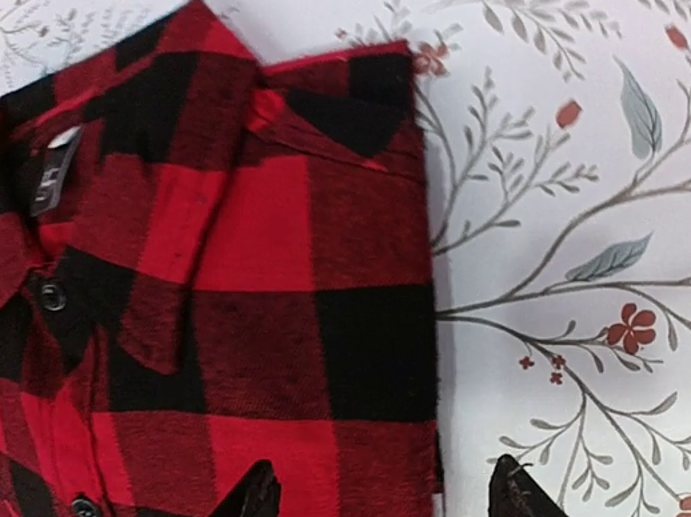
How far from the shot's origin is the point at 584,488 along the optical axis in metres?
0.121

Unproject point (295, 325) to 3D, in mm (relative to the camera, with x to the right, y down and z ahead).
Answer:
(-14, 18, 123)

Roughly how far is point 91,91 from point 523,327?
18.6 centimetres

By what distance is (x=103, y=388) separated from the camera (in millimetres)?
135

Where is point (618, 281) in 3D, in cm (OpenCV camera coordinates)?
(8.1, 0.7, 11.8)

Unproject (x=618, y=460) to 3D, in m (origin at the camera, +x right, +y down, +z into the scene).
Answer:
(0.086, 0.066, 0.117)

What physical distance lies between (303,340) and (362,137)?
2.24 inches

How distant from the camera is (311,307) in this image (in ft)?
0.400

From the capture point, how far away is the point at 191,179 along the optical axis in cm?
12.7

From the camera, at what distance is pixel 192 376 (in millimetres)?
128

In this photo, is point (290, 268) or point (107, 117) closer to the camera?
point (290, 268)

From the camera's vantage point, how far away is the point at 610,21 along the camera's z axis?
0.115 metres

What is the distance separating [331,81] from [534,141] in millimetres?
64

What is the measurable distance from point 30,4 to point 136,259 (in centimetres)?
23.0

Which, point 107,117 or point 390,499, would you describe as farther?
point 107,117

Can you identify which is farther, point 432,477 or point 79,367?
point 79,367

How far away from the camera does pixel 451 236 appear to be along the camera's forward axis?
134 millimetres

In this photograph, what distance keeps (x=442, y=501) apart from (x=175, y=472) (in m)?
0.088

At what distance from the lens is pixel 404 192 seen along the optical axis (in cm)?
11.7

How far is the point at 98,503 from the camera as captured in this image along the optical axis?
13.5cm

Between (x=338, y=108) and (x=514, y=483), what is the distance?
0.103 metres
